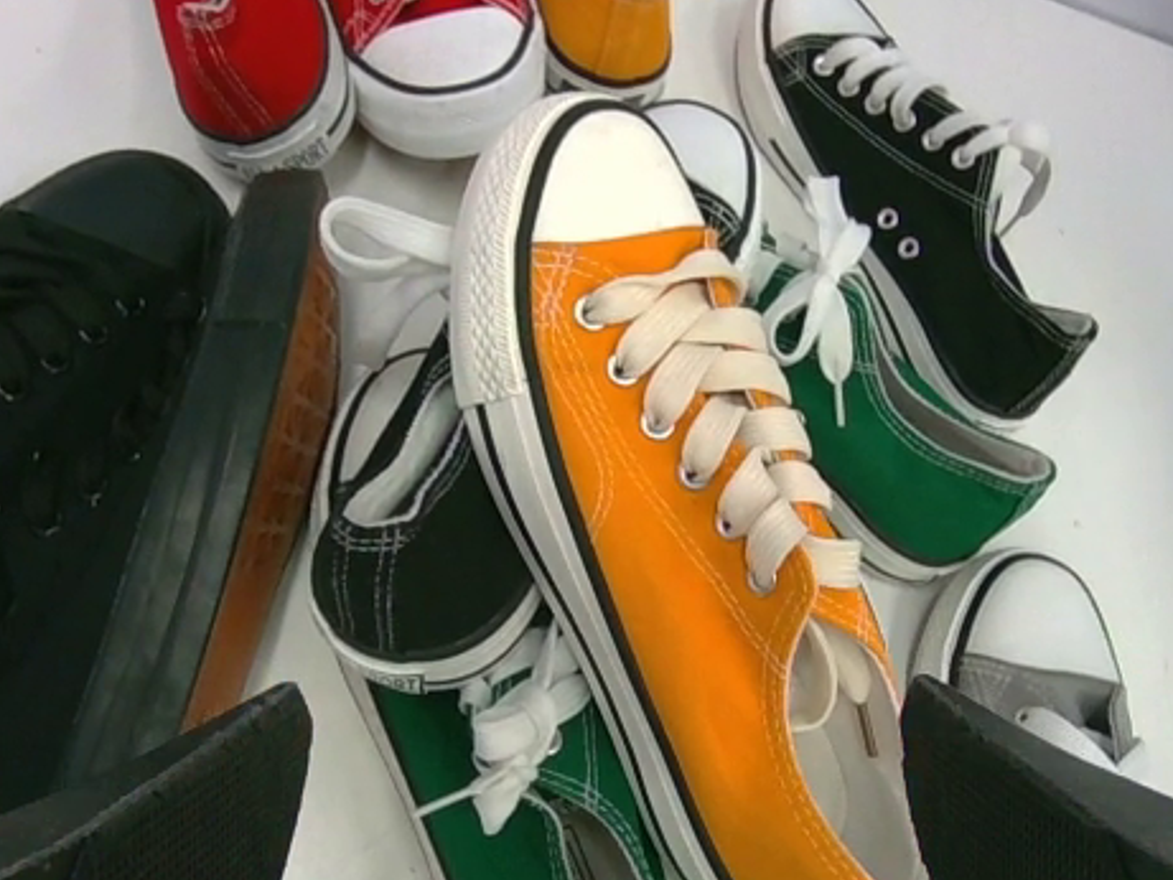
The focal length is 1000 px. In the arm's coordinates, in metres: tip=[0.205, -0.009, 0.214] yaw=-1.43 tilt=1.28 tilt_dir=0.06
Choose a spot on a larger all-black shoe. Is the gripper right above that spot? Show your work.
Larger all-black shoe: pixel (148, 545)
Where the gripper would land: (457, 845)
Offset right in the picture: about -0.093 m
Offset up in the picture: about 0.072 m
Picture right, in the arm's axes = (cos(yaw), sin(yaw)) = (cos(-1.43), sin(-1.43)) = (0.140, -0.990)
Picture up, in the arm's axes = (-sin(yaw), cos(yaw)) = (0.990, 0.140)
Move = offset right * picture right + offset up * picture up = -0.093 * (0.140, -0.990) + 0.072 * (0.990, 0.140) = (0.058, 0.102) m
Target = tip + move = (0.205, -0.009) + (0.058, 0.102) = (0.263, 0.093) m
Length of the move = sqrt(0.058^2 + 0.102^2) = 0.117 m
Lined up (within 0.02 m)? 0.117 >= 0.02, so no
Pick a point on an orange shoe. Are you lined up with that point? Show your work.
Orange shoe: pixel (639, 443)
Where the gripper would land: (457, 845)
Offset right in the picture: about 0.033 m
Offset up in the picture: about 0.095 m
Picture right, in the arm's axes = (cos(yaw), sin(yaw)) = (cos(-1.43), sin(-1.43)) = (0.140, -0.990)
Picture up, in the arm's axes = (-sin(yaw), cos(yaw)) = (0.990, 0.140)
Move = offset right * picture right + offset up * picture up = 0.033 * (0.140, -0.990) + 0.095 * (0.990, 0.140) = (0.099, -0.019) m
Target = tip + move = (0.205, -0.009) + (0.099, -0.019) = (0.304, -0.028) m
Length of the move = sqrt(0.099^2 + (-0.019)^2) = 0.101 m
Lined up (within 0.02 m)? 0.101 >= 0.02, so no
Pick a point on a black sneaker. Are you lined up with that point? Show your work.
Black sneaker: pixel (41, 324)
Where the gripper would land: (457, 845)
Offset right in the picture: about -0.139 m
Offset up in the picture: about 0.147 m
Picture right, in the arm's axes = (cos(yaw), sin(yaw)) = (cos(-1.43), sin(-1.43)) = (0.140, -0.990)
Picture up, in the arm's axes = (-sin(yaw), cos(yaw)) = (0.990, 0.140)
Move = offset right * picture right + offset up * picture up = -0.139 * (0.140, -0.990) + 0.147 * (0.990, 0.140) = (0.126, 0.158) m
Target = tip + move = (0.205, -0.009) + (0.126, 0.158) = (0.331, 0.149) m
Length of the move = sqrt(0.126^2 + 0.158^2) = 0.202 m
Lined up (within 0.02 m)? 0.202 >= 0.02, so no
